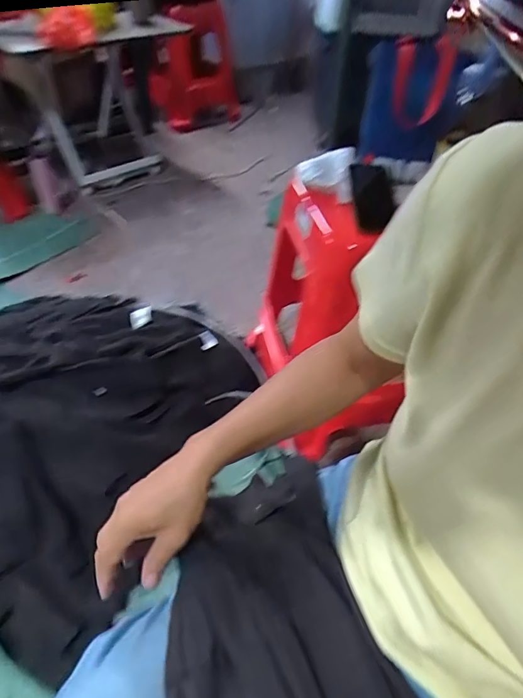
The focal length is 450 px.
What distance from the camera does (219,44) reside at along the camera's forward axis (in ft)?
7.131

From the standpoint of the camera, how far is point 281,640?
37.0 centimetres

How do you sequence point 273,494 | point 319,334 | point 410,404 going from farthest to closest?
1. point 319,334
2. point 273,494
3. point 410,404

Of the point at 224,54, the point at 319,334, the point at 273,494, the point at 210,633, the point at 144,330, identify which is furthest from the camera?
the point at 224,54

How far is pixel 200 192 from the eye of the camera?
1.655 m

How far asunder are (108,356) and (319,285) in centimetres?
42.6

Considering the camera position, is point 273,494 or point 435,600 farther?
point 273,494

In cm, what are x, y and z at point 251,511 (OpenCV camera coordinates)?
(-1.1, 17.5, 48.0)

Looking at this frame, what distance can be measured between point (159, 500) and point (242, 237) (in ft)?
4.866

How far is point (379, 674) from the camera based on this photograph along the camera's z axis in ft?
1.188

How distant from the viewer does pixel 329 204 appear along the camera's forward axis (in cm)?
74.7

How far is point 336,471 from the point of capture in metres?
0.550

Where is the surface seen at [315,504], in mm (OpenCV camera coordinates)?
(56, 163, 467)

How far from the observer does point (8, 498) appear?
0.717 meters

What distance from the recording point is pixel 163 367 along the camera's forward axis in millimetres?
923

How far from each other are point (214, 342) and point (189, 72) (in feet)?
5.110

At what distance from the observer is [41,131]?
1.675m

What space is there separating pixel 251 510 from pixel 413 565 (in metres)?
0.194

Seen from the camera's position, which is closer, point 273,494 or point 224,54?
point 273,494

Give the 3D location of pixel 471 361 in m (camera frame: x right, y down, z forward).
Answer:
(0.123, 0.008, 0.261)

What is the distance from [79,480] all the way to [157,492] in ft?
1.274

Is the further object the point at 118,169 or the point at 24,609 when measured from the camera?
the point at 118,169

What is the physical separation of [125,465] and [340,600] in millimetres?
488
